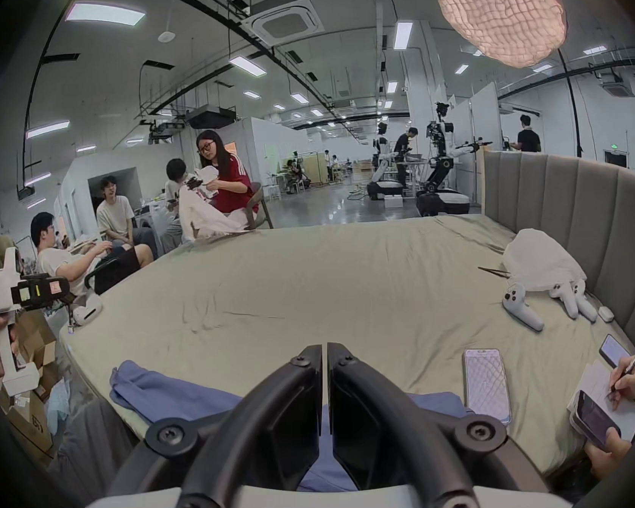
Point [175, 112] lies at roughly 537.4 centimeters from the camera.
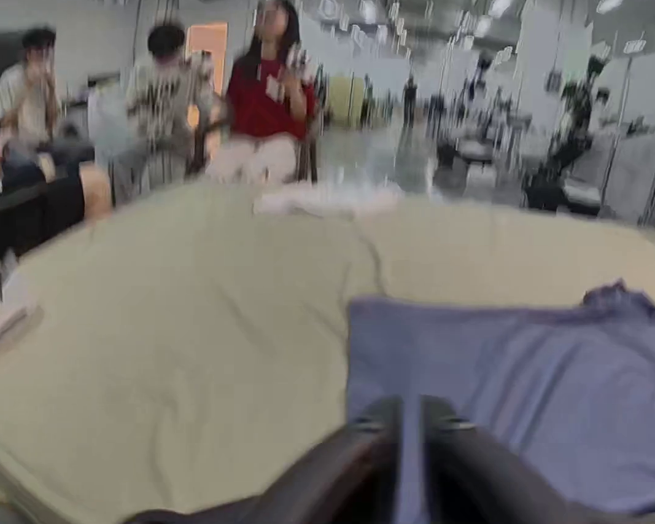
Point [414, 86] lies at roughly 678.6 centimeters from the camera.
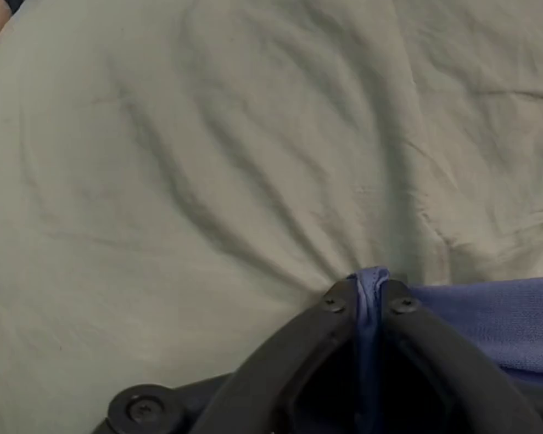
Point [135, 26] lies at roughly 19.9 centimeters from the camera.
